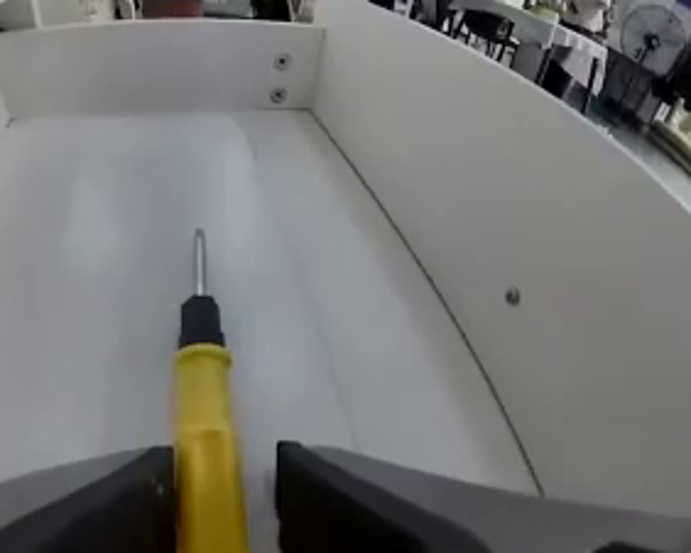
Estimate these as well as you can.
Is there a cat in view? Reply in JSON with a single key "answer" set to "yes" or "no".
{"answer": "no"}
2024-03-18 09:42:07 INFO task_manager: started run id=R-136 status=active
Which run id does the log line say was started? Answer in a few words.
R-136
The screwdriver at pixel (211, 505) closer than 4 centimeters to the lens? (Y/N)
N
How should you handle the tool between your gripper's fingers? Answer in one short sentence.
Grip it firmly by its handle and keep the metal tip pointed away from people.
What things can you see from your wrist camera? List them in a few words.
Screwdriver, white drawer, screws, gripper fingers, table, chair, fan
